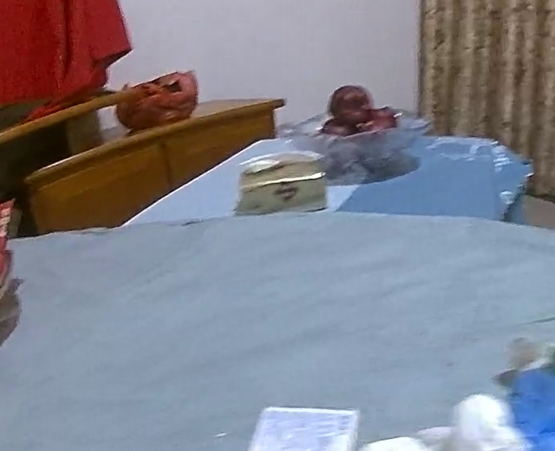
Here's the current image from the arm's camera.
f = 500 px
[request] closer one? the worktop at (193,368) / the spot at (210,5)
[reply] The worktop at (193,368)
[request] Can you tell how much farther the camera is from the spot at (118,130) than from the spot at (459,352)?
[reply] 1.2 m
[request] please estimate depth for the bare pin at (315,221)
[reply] Can't see any bare pin
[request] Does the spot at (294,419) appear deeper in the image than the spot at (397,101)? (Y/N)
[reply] N
